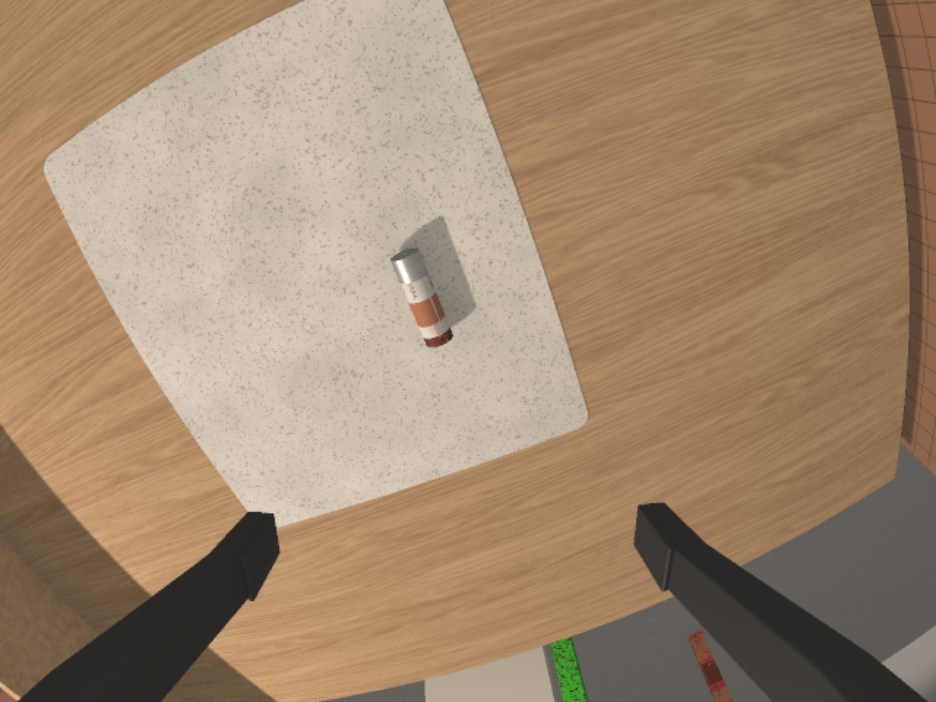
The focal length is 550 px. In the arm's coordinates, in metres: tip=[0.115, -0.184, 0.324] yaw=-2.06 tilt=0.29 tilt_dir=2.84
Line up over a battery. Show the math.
Battery: pixel (421, 297)
Going straight down, the gripper lands at: (428, 248)
Gap right in the picture ≈ -0.006 m
Gap up in the picture ≈ -0.029 m
Picture right, in the arm's axes = (cos(yaw), sin(yaw)) = (cos(-2.06), sin(-2.06)) = (-0.470, -0.883)
Picture up, in the arm's axes = (-sin(yaw), cos(yaw)) = (0.883, -0.470)
Move = gap right × picture right + gap up × picture up = -0.006 × (-0.470, -0.883) + (-0.029) × (0.883, -0.470) = (-0.023, 0.019) m
Goal = tip + move = (0.115, -0.184) + (-0.023, 0.019) = (0.092, -0.165) m
Distance to move = √((-0.023)² + 0.019²) = 0.030 m
Lined up to begin with (within 0.02 m)? 0.030 ≥ 0.02, so no
